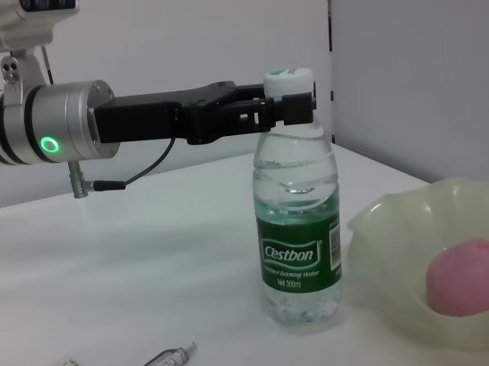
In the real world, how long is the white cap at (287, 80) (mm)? Tip to tip, the white cap at (287, 80) measures about 30 mm.
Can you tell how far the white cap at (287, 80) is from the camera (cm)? From where the picture was taken, the white cap at (287, 80) is about 33.8 cm away.
